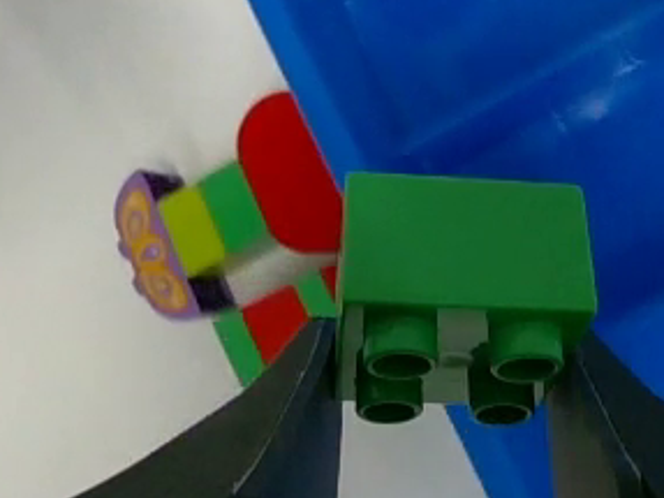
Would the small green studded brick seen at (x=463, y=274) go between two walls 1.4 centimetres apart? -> Nope.
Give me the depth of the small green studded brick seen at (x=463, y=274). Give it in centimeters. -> 11.7 centimetres.
